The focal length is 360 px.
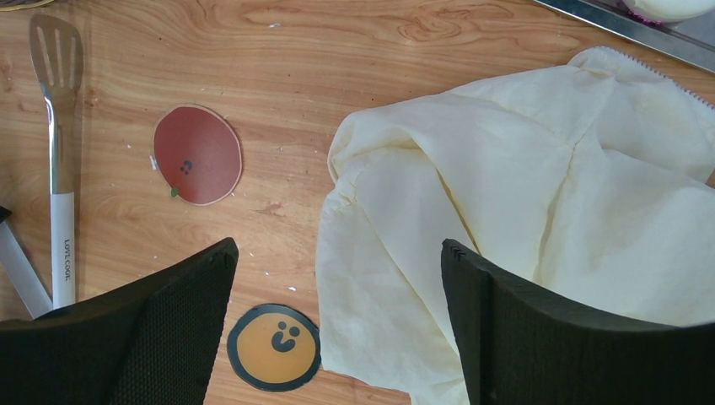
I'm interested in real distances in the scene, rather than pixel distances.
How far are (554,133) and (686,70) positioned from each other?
0.476 ft

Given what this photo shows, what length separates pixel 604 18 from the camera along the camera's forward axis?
246mm

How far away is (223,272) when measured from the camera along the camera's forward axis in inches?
5.19

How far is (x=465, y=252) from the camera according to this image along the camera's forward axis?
125 mm

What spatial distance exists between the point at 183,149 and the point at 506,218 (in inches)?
10.48

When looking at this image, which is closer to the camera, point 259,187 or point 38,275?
point 259,187

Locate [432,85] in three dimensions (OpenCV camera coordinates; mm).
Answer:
(60, -87, 276)

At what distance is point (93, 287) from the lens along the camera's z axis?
1.145 ft

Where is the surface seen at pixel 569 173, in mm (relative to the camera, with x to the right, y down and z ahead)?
(113, -14, 189)

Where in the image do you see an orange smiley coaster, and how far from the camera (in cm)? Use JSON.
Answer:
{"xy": [273, 347], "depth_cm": 32.5}

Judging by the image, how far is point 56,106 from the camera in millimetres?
330

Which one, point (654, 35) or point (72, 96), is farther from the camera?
point (72, 96)

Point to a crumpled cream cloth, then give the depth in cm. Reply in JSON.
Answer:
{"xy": [523, 186], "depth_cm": 19.1}

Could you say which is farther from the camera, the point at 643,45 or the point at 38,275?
the point at 38,275

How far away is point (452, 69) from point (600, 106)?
111mm

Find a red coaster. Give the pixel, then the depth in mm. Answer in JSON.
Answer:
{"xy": [198, 153], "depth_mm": 313}

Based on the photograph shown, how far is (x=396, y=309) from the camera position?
196 millimetres

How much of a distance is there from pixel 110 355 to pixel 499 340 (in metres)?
0.09

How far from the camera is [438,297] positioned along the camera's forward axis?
0.20m

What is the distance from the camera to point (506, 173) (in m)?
0.19

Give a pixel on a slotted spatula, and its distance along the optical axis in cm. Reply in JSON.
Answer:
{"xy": [57, 169], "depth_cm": 33.4}
